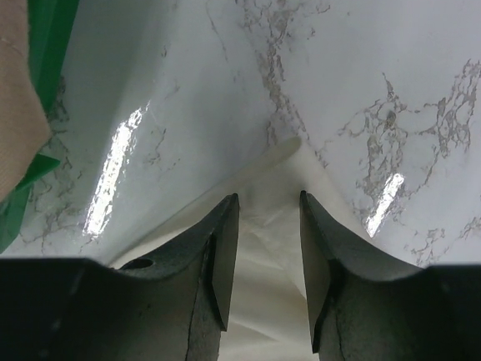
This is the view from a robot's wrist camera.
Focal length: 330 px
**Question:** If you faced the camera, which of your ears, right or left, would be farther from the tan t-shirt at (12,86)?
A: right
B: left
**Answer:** B

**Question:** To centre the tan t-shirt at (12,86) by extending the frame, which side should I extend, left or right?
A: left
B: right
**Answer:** A

